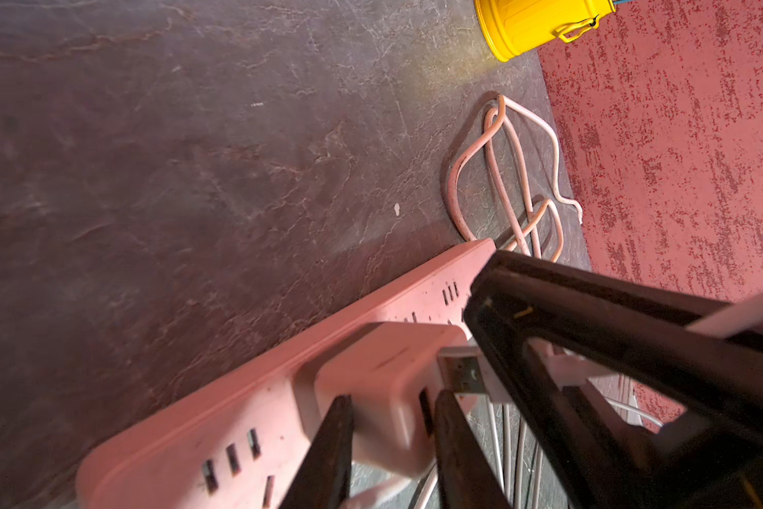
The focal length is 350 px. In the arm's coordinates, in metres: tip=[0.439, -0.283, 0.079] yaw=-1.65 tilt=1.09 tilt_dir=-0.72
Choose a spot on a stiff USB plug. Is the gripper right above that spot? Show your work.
Stiff USB plug: pixel (460, 373)
Where the gripper would land: (393, 409)
Gap right in the picture ≈ 0.013 m
Gap up in the picture ≈ 0.008 m
Picture right, in the arm's axes = (cos(yaw), sin(yaw)) = (cos(-1.65), sin(-1.65)) = (-0.079, -0.997)
Picture up, in the arm's axes = (-sin(yaw), cos(yaw)) = (0.997, -0.079)
Move = gap right × picture right + gap up × picture up = 0.013 × (-0.079, -0.997) + 0.008 × (0.997, -0.079) = (0.007, -0.014) m
Goal = tip + move = (0.439, -0.283) + (0.007, -0.014) = (0.446, -0.297) m
Distance to move = √(0.007² + (-0.014)²) = 0.016 m
Lined up (within 0.02 m)? 0.016 < 0.02, so yes
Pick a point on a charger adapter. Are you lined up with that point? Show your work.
Charger adapter: pixel (373, 371)
Where the gripper would land: (393, 409)
Gap right in the picture ≈ -0.005 m
Gap up in the picture ≈ 0.009 m
Picture right, in the arm's axes = (cos(yaw), sin(yaw)) = (cos(-1.65), sin(-1.65)) = (-0.079, -0.997)
Picture up, in the arm's axes = (-sin(yaw), cos(yaw)) = (0.997, -0.079)
Move = gap right × picture right + gap up × picture up = -0.005 × (-0.079, -0.997) + 0.009 × (0.997, -0.079) = (0.009, 0.004) m
Goal = tip + move = (0.439, -0.283) + (0.009, 0.004) = (0.448, -0.279) m
Distance to move = √(0.009² + 0.004²) = 0.010 m
Lined up (within 0.02 m)? 0.010 < 0.02, so yes
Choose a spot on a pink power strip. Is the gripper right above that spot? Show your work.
Pink power strip: pixel (222, 415)
Where the gripper would land: (393, 409)
Gap right in the picture ≈ -0.029 m
Gap up in the picture ≈ -0.002 m
Picture right, in the arm's axes = (cos(yaw), sin(yaw)) = (cos(-1.65), sin(-1.65)) = (-0.079, -0.997)
Picture up, in the arm's axes = (-sin(yaw), cos(yaw)) = (0.997, -0.079)
Move = gap right × picture right + gap up × picture up = -0.029 × (-0.079, -0.997) + (-0.002) × (0.997, -0.079) = (0.000, 0.029) m
Goal = tip + move = (0.439, -0.283) + (0.000, 0.029) = (0.439, -0.254) m
Distance to move = √(0.000² + 0.029²) = 0.029 m
Lined up (within 0.02 m)? 0.029 ≥ 0.02, so no
